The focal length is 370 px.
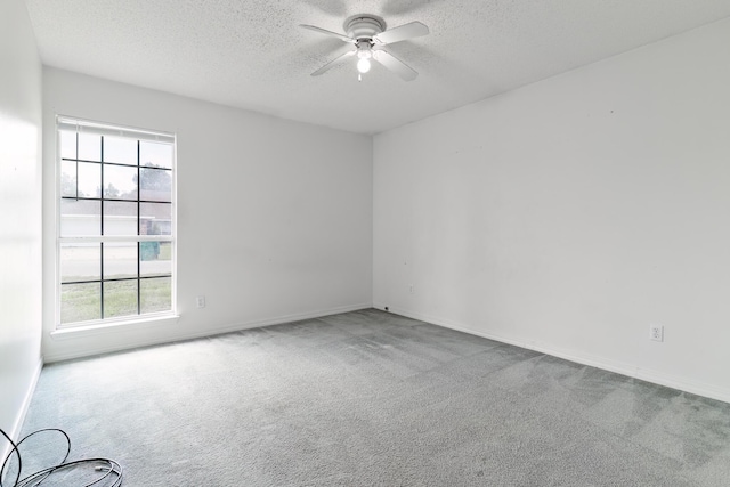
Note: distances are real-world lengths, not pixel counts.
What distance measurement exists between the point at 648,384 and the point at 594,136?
1973 millimetres

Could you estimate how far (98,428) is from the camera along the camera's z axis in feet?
7.00

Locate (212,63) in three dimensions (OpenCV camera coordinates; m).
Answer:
(-1.25, -1.48, 3.01)

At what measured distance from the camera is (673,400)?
2.45m

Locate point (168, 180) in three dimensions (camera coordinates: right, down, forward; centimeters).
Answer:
(-205, -66, 383)

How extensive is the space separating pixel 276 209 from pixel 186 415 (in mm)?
2636

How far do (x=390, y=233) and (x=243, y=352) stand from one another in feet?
8.33

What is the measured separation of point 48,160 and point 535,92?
4348 mm

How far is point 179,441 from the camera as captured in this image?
6.52 feet

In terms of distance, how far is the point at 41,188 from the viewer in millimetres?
3012

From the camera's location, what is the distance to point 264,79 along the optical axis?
3.34 meters

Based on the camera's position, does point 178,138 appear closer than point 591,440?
No

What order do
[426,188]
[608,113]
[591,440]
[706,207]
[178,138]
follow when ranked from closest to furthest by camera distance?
1. [591,440]
2. [706,207]
3. [608,113]
4. [178,138]
5. [426,188]

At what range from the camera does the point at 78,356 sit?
3244 millimetres

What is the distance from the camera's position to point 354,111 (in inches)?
167

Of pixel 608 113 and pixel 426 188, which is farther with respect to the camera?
pixel 426 188

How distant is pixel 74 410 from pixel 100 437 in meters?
0.49

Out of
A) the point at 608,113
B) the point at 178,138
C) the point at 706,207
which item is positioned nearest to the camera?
the point at 706,207

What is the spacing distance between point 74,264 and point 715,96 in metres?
5.21

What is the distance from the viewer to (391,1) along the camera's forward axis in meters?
2.24

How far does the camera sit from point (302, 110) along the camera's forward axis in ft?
13.7

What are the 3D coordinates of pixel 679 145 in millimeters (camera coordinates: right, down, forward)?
(2255, -704, 2631)

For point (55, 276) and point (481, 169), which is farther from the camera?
point (481, 169)
